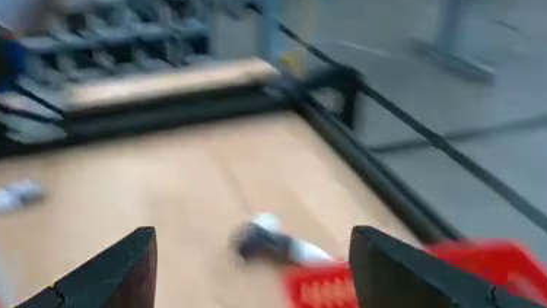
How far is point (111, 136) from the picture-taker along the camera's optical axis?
51.5 centimetres

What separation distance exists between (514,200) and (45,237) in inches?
69.31

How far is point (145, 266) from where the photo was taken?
0.087 m

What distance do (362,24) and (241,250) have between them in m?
3.456

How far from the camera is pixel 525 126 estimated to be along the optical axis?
7.462ft

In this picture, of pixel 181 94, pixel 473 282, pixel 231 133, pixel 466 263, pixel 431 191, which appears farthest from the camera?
pixel 431 191

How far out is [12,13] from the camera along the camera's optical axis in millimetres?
161

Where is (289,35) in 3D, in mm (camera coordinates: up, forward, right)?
(822, 3359, 100)

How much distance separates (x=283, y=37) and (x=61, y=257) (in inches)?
122.99

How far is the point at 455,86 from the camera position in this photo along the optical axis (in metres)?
2.622

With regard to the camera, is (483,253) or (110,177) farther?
(110,177)

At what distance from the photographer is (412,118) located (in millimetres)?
2309

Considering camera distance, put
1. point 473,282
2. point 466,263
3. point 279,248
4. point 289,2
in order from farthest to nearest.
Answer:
point 289,2
point 279,248
point 466,263
point 473,282

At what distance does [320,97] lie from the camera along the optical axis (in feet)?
1.889

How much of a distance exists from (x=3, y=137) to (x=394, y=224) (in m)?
0.404

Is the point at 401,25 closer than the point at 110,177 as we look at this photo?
No

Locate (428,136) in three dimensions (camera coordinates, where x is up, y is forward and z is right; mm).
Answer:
(74, 2166, 660)

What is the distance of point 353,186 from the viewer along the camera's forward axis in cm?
45.5

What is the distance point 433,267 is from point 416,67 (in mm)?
2933

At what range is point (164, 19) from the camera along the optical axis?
200.5 centimetres

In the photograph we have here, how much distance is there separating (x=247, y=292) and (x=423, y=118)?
2117mm

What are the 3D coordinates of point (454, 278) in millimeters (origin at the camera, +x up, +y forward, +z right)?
(-20, 82, 29)

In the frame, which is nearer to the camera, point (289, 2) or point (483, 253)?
point (483, 253)
